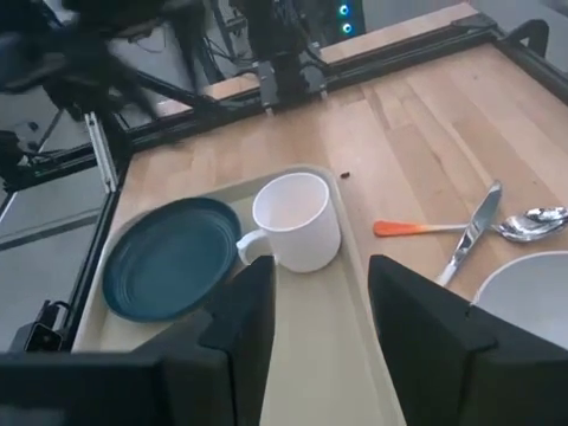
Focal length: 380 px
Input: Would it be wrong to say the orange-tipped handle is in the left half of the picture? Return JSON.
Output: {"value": "yes"}
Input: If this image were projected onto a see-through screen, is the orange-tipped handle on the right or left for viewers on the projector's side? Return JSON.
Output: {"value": "right"}
